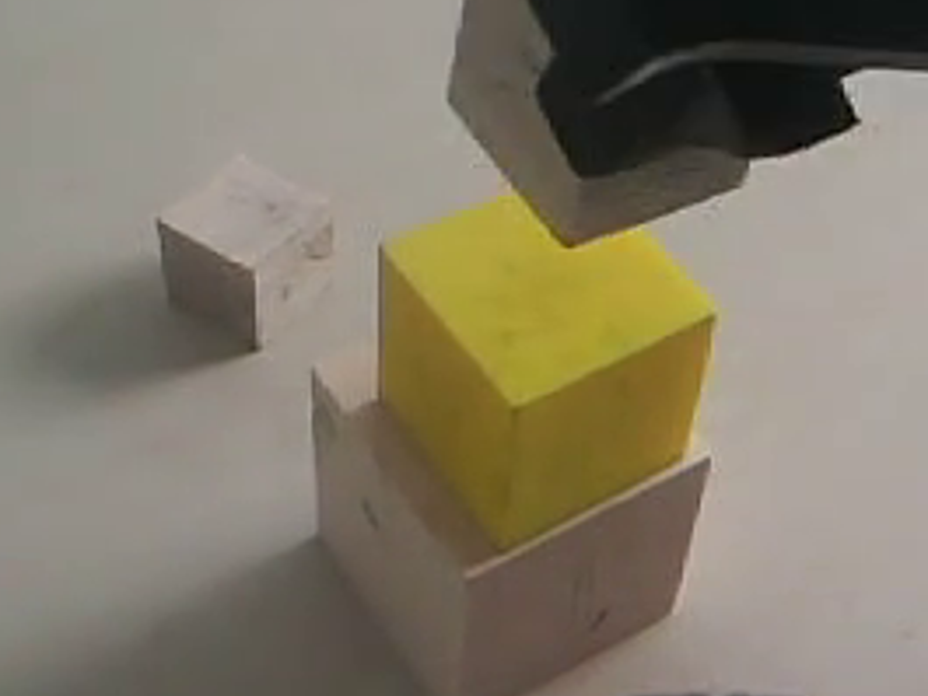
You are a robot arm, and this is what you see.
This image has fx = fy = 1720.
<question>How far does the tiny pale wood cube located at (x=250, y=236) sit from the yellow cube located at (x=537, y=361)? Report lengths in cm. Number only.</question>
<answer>18.5</answer>
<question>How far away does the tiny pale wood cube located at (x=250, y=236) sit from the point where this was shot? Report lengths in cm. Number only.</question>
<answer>54.9</answer>
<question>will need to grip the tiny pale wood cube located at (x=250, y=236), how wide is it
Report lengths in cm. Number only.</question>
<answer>5.5</answer>
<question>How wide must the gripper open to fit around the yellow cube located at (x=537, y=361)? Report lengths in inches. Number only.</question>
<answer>3.4</answer>
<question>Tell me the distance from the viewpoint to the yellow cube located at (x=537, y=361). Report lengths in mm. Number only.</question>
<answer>404</answer>
